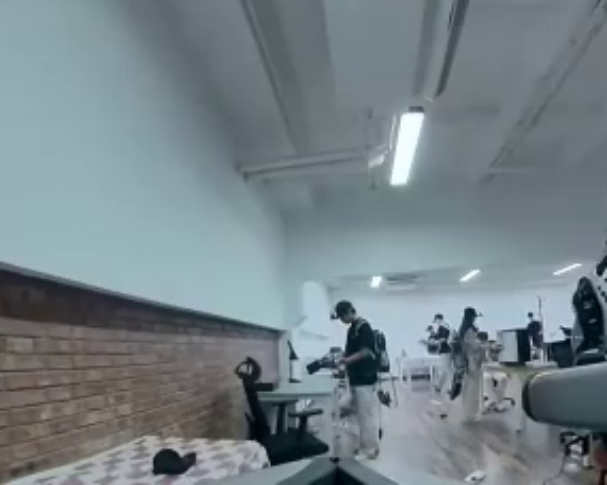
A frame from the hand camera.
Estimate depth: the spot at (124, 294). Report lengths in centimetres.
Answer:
Around 128.7 centimetres.
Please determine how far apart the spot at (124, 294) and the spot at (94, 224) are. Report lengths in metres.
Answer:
My estimate is 0.321 metres.
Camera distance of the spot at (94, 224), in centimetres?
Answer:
The spot at (94, 224) sits about 117.2 centimetres away.
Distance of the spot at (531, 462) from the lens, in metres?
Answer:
It's 1.922 metres away.
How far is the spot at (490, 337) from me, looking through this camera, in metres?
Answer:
I'd say 4.191 metres.
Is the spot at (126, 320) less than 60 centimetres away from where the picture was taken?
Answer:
Nope.
